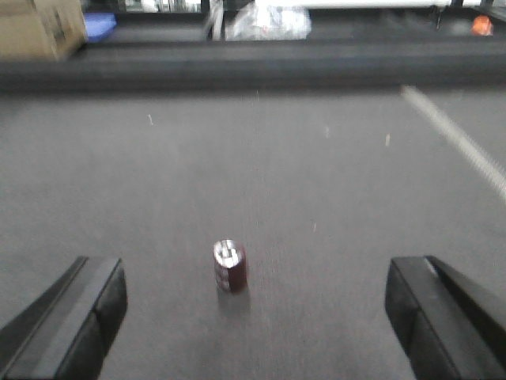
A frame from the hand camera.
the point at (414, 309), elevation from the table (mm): 223
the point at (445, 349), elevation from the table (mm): 229
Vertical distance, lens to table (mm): 304
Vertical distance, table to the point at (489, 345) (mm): 232
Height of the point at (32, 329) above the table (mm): 232
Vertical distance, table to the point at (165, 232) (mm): 0
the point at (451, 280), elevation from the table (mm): 228
